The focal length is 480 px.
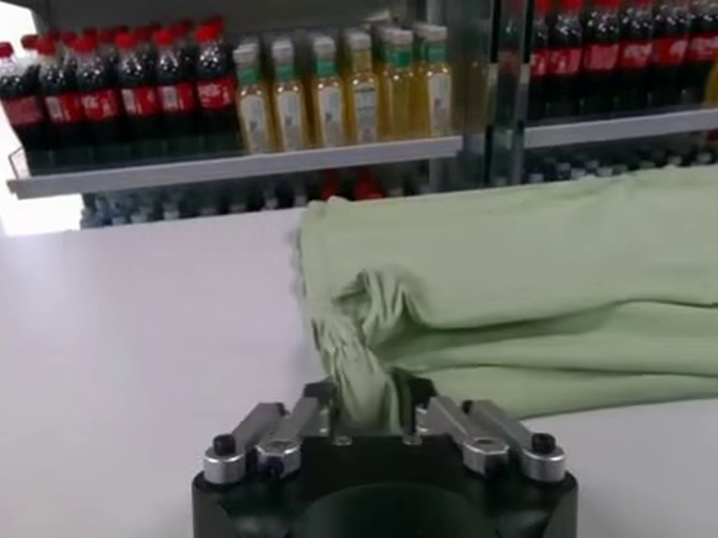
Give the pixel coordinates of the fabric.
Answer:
(360, 385)

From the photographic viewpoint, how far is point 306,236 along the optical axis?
1.291ft

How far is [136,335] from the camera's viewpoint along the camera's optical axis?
0.971ft

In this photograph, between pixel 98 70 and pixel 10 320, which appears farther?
pixel 98 70

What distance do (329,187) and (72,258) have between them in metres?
0.736

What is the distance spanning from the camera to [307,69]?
0.943 metres

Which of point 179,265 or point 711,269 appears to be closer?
point 711,269

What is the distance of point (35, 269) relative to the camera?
15.01 inches

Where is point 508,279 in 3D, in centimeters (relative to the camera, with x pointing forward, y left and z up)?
(32.6, -9.9, -0.7)

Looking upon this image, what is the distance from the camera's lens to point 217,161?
922 millimetres

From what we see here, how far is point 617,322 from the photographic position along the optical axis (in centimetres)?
27.9

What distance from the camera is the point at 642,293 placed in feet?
0.980

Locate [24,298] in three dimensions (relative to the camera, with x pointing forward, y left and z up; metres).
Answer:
(0.340, 0.246, -0.022)

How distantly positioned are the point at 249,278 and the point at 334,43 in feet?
2.335

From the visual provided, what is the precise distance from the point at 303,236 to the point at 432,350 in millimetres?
162

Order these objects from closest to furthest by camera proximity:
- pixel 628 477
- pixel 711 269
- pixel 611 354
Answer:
pixel 628 477 → pixel 611 354 → pixel 711 269

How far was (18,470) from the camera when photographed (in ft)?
0.684

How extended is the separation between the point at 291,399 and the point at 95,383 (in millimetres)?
109
